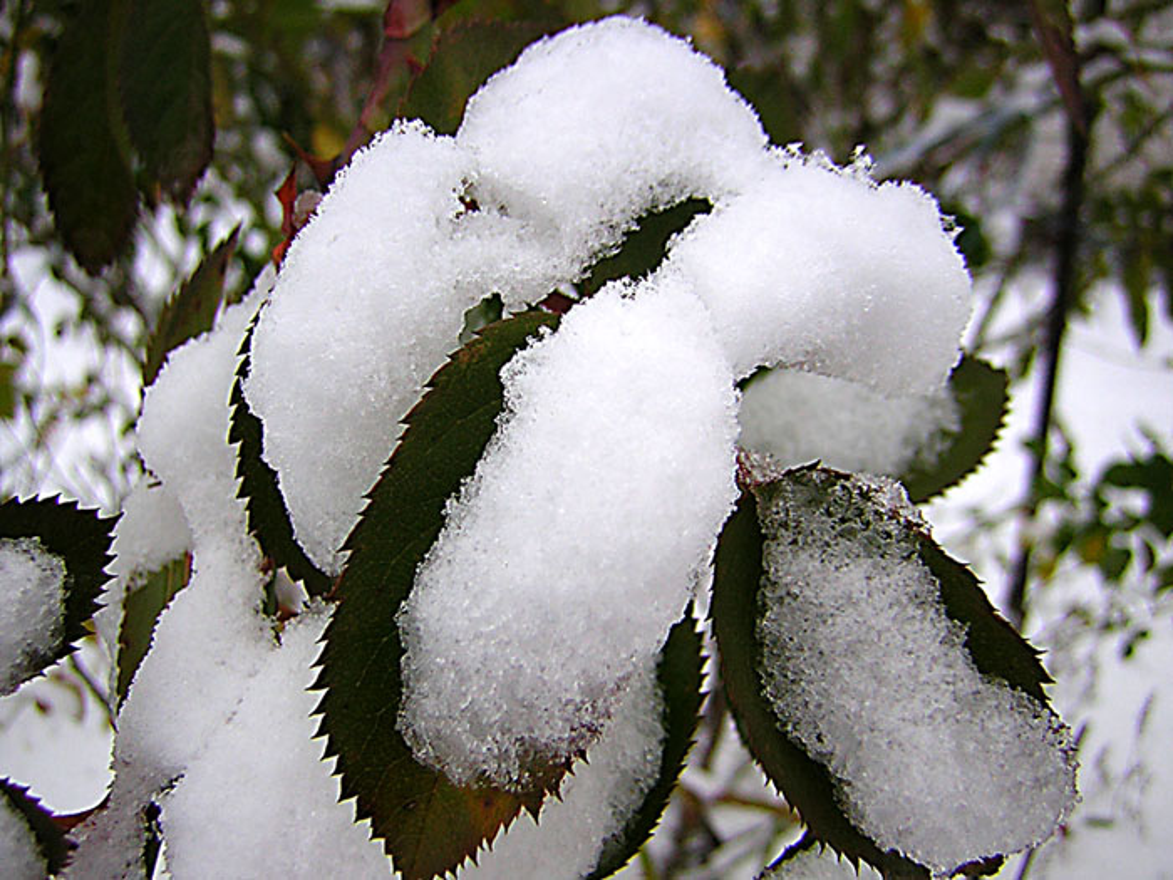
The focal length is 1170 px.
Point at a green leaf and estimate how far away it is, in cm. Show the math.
Location: (746, 647)
Opposite edges: (813, 466), (877, 869)
Size in pixels = √((877 - 813)² + (869 - 466)²) = 408 px
Physical size ≈ 3.1 cm
Distance = focal length · physical size / size in pixels = 1170 · 3.1 / 408 = 8.9 cm
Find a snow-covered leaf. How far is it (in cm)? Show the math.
Location: (883, 679)
Opposite edges: (749, 488), (1004, 854)
Size in pixels = √((1004 - 749)² + (854 - 488)²) = 446 px
Physical size ≈ 3.4 cm
Distance = focal length · physical size / size in pixels = 1170 · 3.4 / 446 = 8.9 cm
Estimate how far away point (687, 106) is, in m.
0.096
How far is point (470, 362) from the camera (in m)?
0.084
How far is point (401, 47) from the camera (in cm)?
12.1
